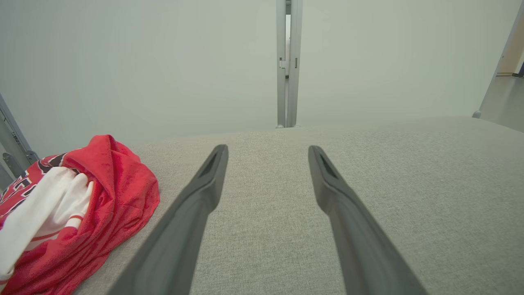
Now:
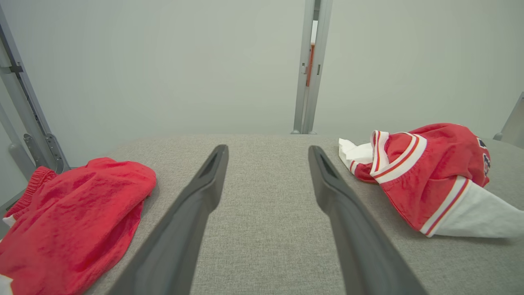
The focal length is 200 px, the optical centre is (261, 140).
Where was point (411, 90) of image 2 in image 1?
[388, 76]
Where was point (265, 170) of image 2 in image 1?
[244, 165]
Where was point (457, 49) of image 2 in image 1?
[429, 32]
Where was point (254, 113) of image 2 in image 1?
[237, 111]
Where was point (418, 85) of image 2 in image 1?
[395, 71]
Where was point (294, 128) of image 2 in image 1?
[278, 122]
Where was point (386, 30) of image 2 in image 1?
[358, 19]
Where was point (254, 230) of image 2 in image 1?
[233, 224]
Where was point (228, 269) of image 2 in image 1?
[206, 264]
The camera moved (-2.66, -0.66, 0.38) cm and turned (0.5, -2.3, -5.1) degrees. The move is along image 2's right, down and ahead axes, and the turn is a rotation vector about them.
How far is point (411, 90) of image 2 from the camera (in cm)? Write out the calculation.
Match in image 1: (388, 76)
Lens distortion: small
With the camera's turn undone = (388, 76) rotated by (-0.5, 2.3, 5.1) degrees = (405, 88)
Shift in x = 405 - 411 = -6 px, too small to triangulate
Depth ~ 77.1 cm
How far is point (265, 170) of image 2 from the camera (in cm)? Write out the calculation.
Match in image 1: (244, 165)
Lens distortion: small
With the camera's turn undone = (244, 165) rotated by (-0.5, 2.3, 5.1) degrees = (250, 165)
Shift in x = 250 - 265 = -15 px
Pixels from centre = 250 - 261 = -11 px
Depth = (focal length * move right - pixels from centre * move ahead) / shift = (200 * (-2.66) - (-11) * 0.38) / (-15) = (-532 - (-4.18)) / (-15) = -527.82 / (-15) = 35.2 cm
